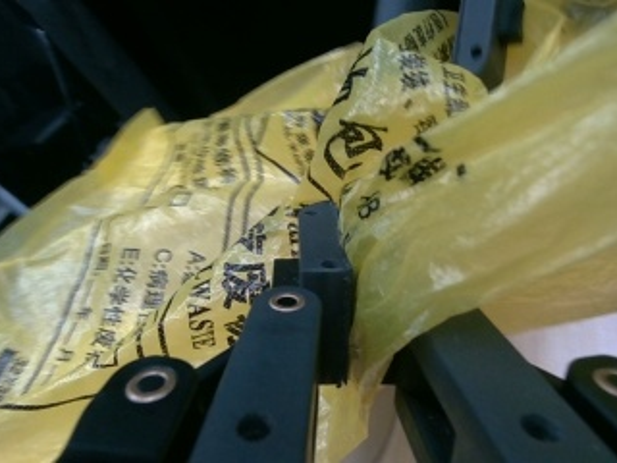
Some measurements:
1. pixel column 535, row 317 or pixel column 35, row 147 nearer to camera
pixel column 535, row 317
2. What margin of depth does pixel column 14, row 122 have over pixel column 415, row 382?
197.4 cm
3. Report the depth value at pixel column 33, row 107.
213.5 cm
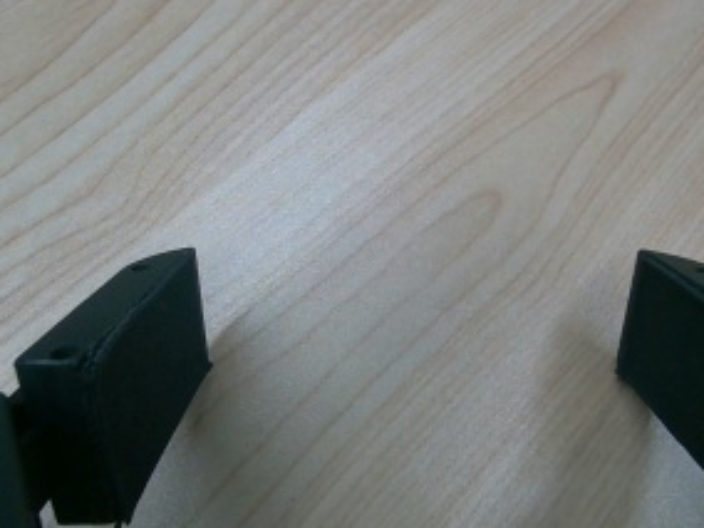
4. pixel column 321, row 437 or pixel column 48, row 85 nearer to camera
pixel column 321, row 437
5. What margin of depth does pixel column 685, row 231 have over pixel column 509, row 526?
2.5 cm
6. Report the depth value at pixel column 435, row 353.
10.3 cm
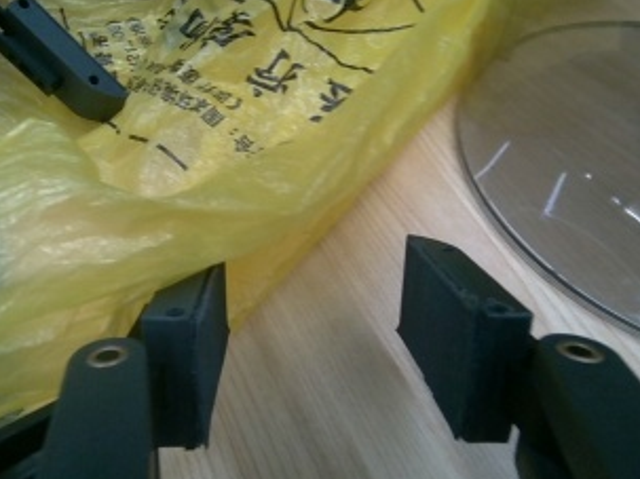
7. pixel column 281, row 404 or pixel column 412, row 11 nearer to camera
pixel column 281, row 404
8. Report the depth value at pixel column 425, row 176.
15.0 cm
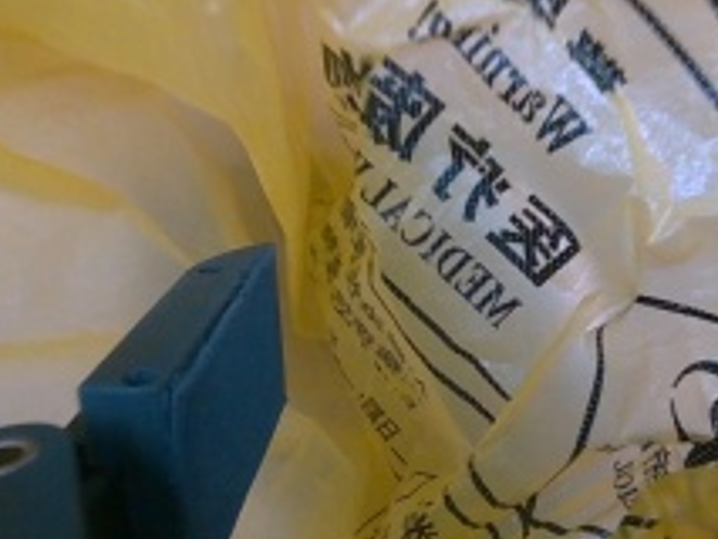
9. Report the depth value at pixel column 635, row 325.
10.4 cm
